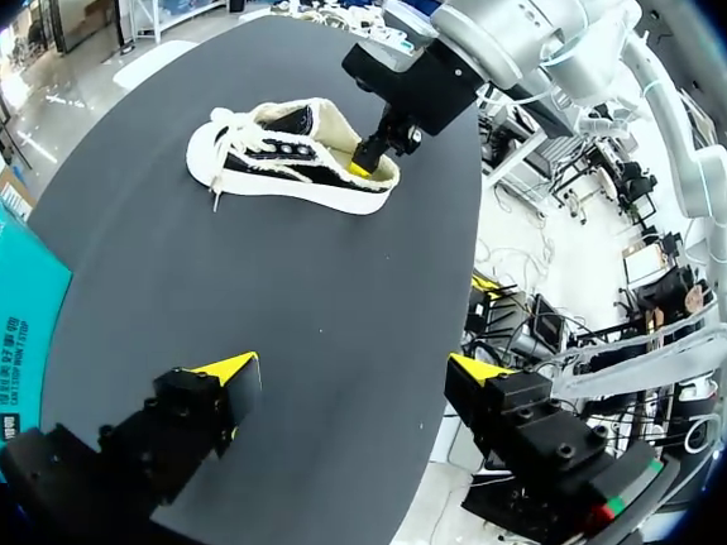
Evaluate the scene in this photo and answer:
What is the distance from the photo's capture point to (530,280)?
4.966 ft

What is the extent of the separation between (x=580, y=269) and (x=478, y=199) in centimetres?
227.1

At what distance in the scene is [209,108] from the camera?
12.17 inches

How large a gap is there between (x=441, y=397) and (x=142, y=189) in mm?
457

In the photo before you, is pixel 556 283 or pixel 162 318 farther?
pixel 556 283

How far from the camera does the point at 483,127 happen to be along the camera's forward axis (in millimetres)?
1717

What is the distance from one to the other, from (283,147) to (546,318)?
1.17 metres

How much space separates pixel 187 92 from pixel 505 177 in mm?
1795

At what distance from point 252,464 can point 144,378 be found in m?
0.14

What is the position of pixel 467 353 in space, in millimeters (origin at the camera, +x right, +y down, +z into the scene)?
(439, 343, 1036)

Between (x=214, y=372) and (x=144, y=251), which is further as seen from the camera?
(x=144, y=251)

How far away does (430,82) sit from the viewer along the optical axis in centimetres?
17.7

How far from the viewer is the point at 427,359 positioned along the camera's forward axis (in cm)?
29.2

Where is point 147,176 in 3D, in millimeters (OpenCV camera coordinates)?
(-285, -126, 250)

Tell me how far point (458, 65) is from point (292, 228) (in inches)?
9.42

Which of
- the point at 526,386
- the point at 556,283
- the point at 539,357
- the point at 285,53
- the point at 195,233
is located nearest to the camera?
the point at 526,386

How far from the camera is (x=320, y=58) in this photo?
0.43 metres

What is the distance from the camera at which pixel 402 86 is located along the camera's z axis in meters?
0.18

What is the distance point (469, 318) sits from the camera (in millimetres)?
1112

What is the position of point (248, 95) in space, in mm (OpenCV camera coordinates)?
(-186, -290, 338)

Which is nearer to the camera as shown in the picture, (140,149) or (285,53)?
(140,149)

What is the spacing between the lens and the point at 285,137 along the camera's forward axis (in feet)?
0.70

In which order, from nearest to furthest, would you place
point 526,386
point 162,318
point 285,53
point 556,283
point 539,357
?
point 526,386 → point 162,318 → point 285,53 → point 539,357 → point 556,283
